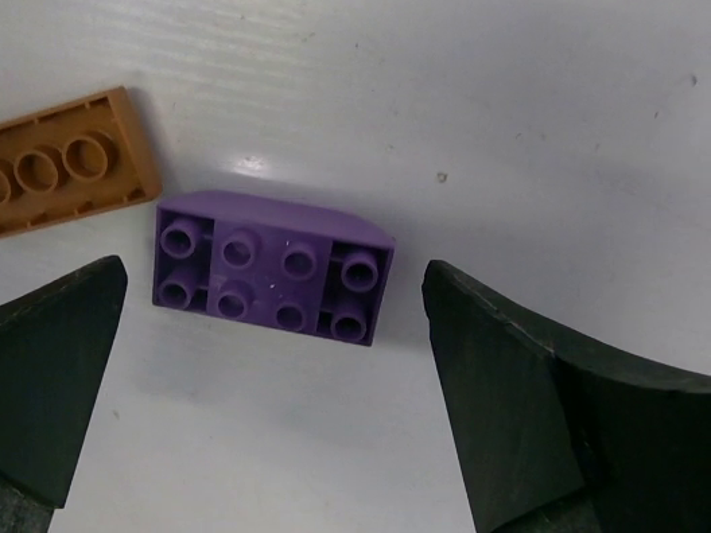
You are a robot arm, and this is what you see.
<question>Is the orange plastic brick on the left or right of the gripper as seen in the photo?</question>
<answer>Left.</answer>
<question>How much more forward travel do the fingers need to be level with the orange plastic brick, in cm?</question>
<answer>1.7 cm.</answer>
